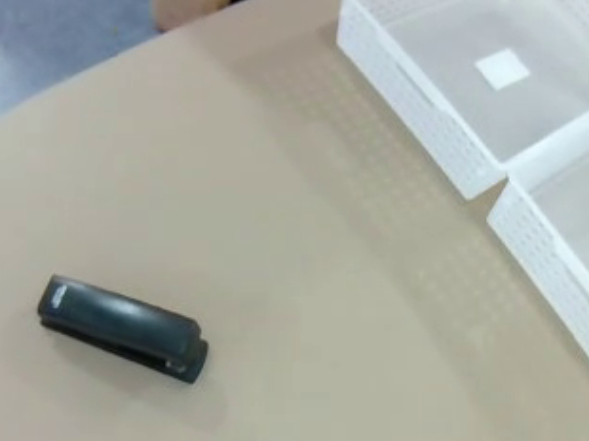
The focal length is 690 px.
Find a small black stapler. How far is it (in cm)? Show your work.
Position in the image: (162, 339)
Edge pixels: (45, 294), (206, 357)
Size in pixels = sqrt((206 - 45)**2 + (357 - 294)**2) = 173 px
Actual size ~ 11.9 cm
Distance = focal length * actual size / size in pixels = 690 * 11.9 / 173 = 47.5 cm
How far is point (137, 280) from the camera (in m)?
0.500
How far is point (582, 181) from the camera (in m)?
0.596
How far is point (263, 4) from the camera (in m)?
0.604
